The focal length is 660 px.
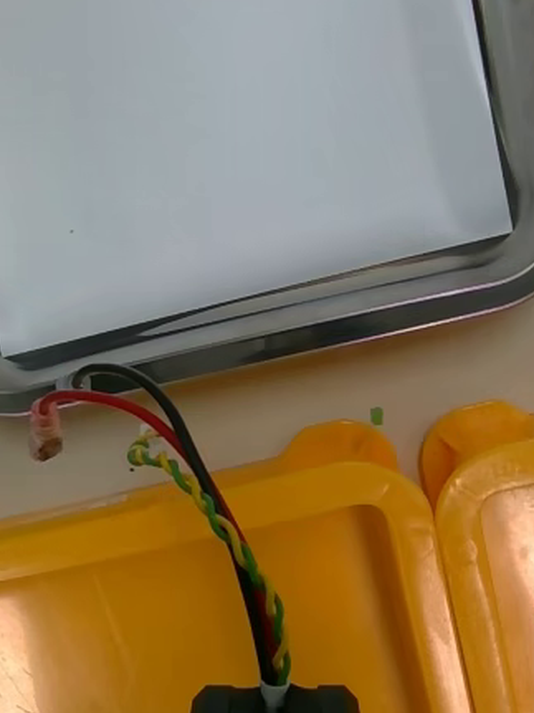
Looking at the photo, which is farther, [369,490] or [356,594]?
[356,594]

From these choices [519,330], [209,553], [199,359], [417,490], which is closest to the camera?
[417,490]

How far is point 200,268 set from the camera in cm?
26.5

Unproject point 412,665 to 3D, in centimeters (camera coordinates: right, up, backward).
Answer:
(5.4, -11.6, -23.7)

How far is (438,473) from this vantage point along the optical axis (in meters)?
0.270

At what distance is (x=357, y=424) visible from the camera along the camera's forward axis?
280mm

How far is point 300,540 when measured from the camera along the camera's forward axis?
291 mm

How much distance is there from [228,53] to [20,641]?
0.921 ft

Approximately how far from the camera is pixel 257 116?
25.2 cm

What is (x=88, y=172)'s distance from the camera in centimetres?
26.0

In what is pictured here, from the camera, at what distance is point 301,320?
0.244 meters

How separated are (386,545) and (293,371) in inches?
3.34

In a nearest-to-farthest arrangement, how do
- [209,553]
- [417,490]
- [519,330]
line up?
[417,490], [519,330], [209,553]

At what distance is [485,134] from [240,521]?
170 millimetres

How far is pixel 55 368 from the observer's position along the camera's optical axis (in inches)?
10.54

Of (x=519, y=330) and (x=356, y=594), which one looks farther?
(x=356, y=594)

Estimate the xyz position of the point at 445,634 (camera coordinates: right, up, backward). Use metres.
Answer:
(0.063, -0.098, -0.224)

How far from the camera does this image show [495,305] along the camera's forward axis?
0.233 meters

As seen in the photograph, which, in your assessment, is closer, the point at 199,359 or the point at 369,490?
the point at 369,490

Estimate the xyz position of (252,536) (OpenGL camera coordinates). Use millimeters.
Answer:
(-7, -82, -292)

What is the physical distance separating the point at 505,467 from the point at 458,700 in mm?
92

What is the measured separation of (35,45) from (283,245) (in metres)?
0.120

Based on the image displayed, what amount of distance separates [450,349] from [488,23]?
122 millimetres
